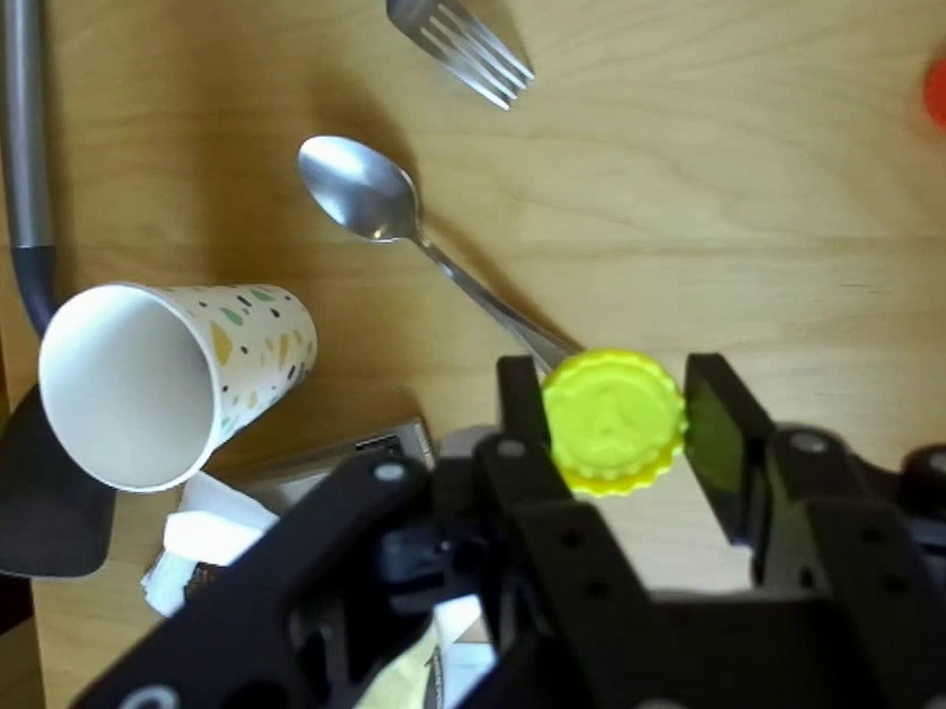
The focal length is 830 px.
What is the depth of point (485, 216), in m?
0.397
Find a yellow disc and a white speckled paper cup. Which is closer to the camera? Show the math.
Yellow disc: pixel (610, 394), depth ≈ 16.4 cm
White speckled paper cup: pixel (168, 360), depth ≈ 41.6 cm
Comparison: 16.4 < 41.6
Closer to the camera: yellow disc
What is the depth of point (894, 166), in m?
0.340
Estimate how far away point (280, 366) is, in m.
0.387
